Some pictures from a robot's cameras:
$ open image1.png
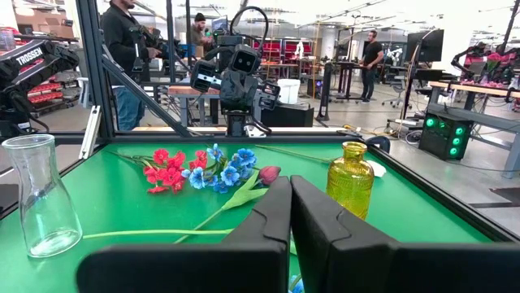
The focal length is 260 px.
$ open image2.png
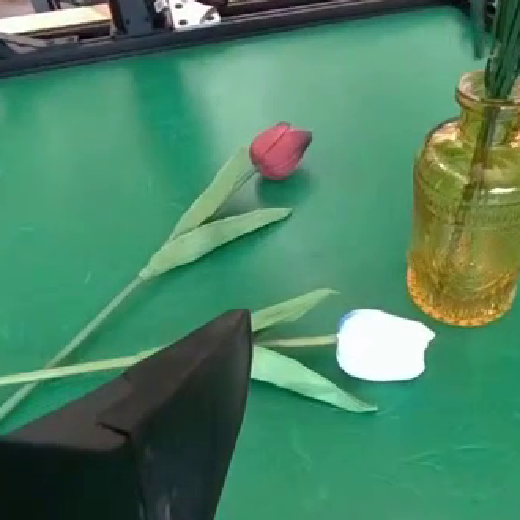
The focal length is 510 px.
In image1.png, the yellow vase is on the right.
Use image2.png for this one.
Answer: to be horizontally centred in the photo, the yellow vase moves left.
